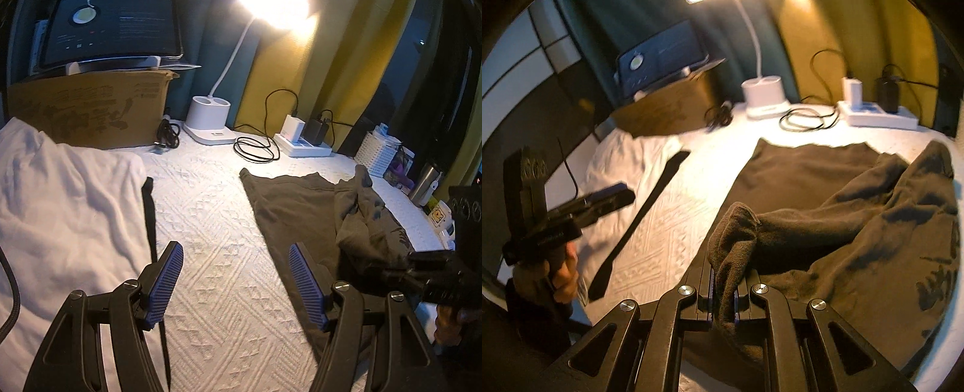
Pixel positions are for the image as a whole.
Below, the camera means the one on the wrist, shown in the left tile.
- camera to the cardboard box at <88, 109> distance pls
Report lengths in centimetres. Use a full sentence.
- The distance from the camera to the cardboard box at <88, 109> is 20.3cm.
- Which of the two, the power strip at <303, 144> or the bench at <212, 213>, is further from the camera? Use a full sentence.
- Of the power strip at <303, 144> and the bench at <212, 213>, the one with the larger depth is the power strip.
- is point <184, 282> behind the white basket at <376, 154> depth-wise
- Nope
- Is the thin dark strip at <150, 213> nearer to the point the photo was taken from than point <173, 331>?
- Nope
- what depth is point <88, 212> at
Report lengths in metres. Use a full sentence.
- From the lens, point <88, 212> is about 0.154m away.
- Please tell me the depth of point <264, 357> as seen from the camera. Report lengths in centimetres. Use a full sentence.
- The distance from the camera to point <264, 357> is 12.9cm.
